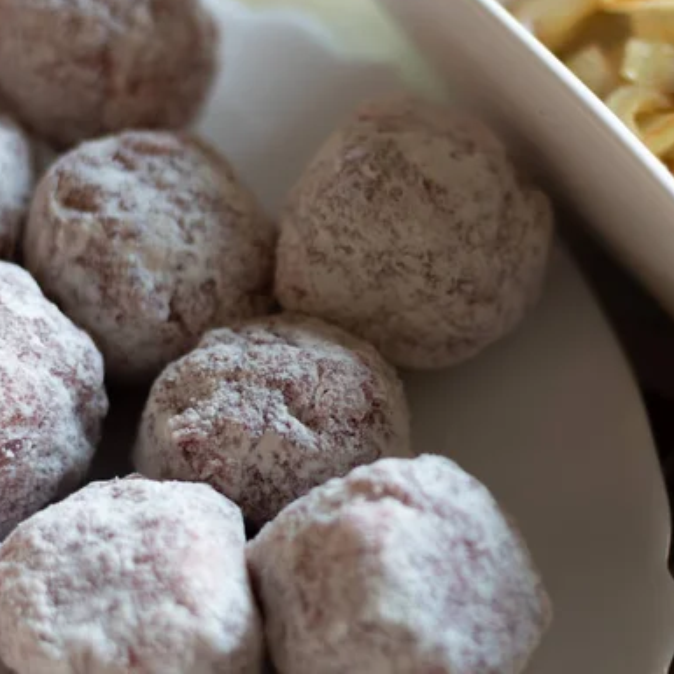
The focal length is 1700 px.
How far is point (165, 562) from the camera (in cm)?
20.8
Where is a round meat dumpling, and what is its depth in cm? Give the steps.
Pixel: (415, 235)
Opposite edges: (293, 193), (541, 280)
Span in pixels = sqrt((541 - 293)^2 + (280 - 193)^2) = 263 px
Physical span ≈ 3.9 cm
Depth = focal length * physical span / span in pixels = 1700 * 3.9 / 263 = 25.2 cm
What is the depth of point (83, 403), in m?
0.24
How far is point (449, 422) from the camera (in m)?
0.26
